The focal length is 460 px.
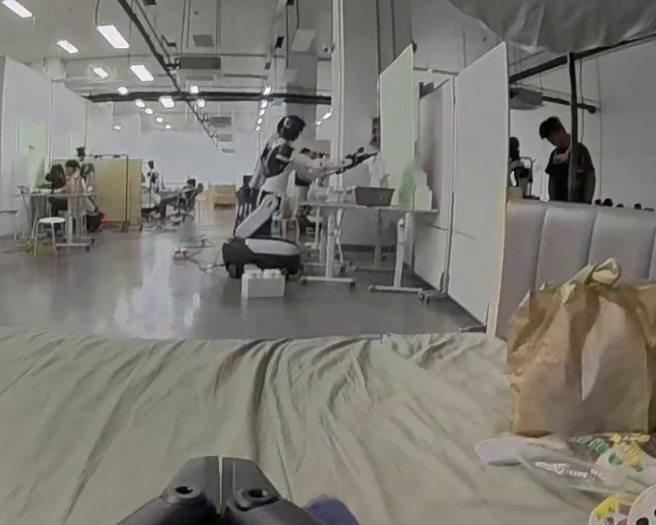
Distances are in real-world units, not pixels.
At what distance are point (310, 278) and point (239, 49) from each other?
5235 mm

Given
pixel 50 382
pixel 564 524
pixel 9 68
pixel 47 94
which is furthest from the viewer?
pixel 47 94

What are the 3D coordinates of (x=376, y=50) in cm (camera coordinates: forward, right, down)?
(588.7, 75.3, -284.6)

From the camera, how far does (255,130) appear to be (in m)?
7.23

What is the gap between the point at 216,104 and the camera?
23.128ft

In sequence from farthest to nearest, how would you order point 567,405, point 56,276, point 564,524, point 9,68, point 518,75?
point 518,75
point 9,68
point 56,276
point 567,405
point 564,524

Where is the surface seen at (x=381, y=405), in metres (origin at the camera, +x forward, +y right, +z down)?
(0.759, 0.096, 0.239)

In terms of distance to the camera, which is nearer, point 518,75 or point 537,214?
point 537,214

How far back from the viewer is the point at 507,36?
1144 millimetres

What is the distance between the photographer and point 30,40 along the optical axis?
239.12 inches

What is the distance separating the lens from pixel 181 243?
5.83 m

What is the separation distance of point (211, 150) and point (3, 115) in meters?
3.35

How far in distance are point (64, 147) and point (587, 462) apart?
26.198 ft

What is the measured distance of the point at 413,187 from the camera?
3.86 meters

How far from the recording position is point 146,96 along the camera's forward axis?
6836 mm

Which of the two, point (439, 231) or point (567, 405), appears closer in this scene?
point (567, 405)

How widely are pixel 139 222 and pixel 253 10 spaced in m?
4.08

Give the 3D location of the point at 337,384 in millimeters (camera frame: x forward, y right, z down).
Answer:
(837, 22, 223)

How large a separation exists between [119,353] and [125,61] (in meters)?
7.71

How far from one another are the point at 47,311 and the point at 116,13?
574.2 centimetres

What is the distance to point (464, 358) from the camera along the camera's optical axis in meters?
1.00

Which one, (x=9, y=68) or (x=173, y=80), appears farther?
(x=173, y=80)

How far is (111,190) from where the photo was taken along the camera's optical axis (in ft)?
21.68
